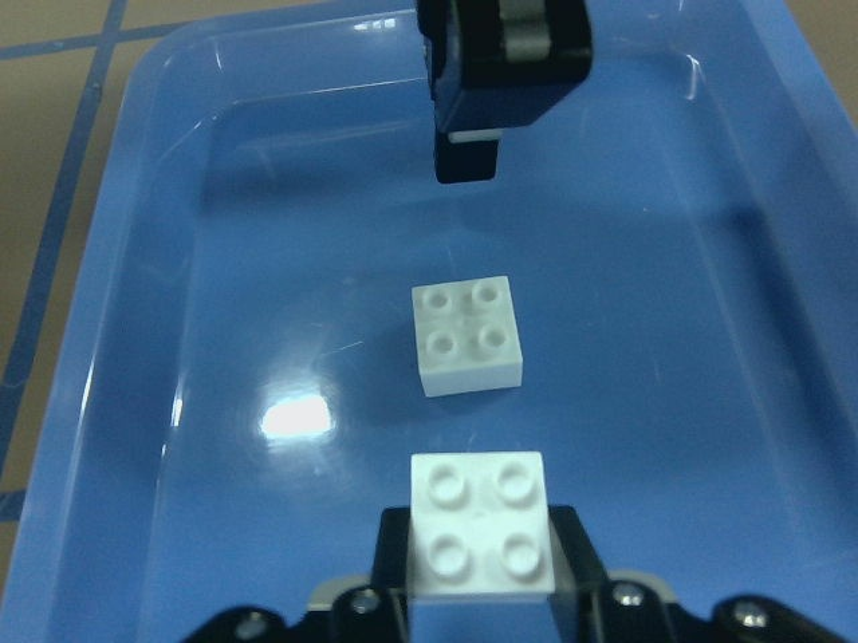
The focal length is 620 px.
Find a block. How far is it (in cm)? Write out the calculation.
Location: (465, 331)
Edges: (460, 282), (473, 390)
Size in the image = √((473 - 460)² + (390 - 282)²) = 109 px
Physical size ≈ 3.5 cm
Depth = focal length × physical size / size in the image = 620 × 3.5 / 109 = 19.9 cm
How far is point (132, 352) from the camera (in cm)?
20.7
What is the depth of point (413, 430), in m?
0.202
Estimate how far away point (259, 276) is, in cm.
23.8
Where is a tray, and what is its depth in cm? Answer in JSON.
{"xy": [239, 411], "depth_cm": 21.2}
